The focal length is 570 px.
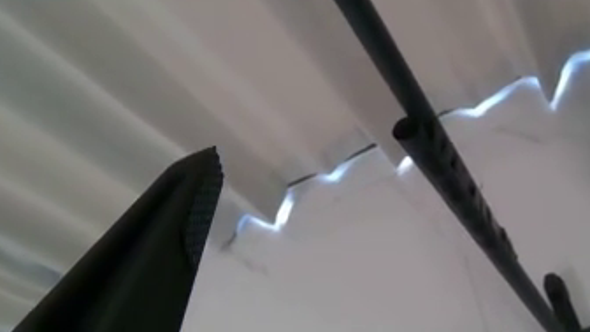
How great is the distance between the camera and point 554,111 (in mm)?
1247

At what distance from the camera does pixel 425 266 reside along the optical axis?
120.9 centimetres

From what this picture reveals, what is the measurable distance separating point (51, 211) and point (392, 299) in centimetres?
82.5

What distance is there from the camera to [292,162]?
4.886 ft

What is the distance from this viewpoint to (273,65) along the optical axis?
1.24 metres

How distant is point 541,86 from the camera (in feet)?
4.09

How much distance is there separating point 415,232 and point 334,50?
0.45 m

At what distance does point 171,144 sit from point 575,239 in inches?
34.90

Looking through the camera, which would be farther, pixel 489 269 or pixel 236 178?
pixel 236 178

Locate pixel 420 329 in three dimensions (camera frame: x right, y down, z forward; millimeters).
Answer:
(256, 335, 1132)

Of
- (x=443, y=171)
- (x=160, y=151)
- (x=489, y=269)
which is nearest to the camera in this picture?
(x=443, y=171)

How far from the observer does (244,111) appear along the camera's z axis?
1.34 metres

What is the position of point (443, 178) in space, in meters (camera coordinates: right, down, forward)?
(0.119, 0.010, 0.444)

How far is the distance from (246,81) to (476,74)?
0.53 metres

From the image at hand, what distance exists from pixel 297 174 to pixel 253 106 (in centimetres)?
27.0

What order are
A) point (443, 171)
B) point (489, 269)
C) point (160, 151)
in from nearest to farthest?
point (443, 171), point (489, 269), point (160, 151)

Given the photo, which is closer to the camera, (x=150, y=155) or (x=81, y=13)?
(x=81, y=13)

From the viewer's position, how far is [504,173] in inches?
48.29

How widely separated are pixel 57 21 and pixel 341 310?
31.57 inches

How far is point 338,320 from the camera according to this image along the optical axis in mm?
1257

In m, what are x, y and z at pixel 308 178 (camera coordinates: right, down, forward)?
(0.039, 0.034, 1.545)

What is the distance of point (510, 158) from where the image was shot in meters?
1.24
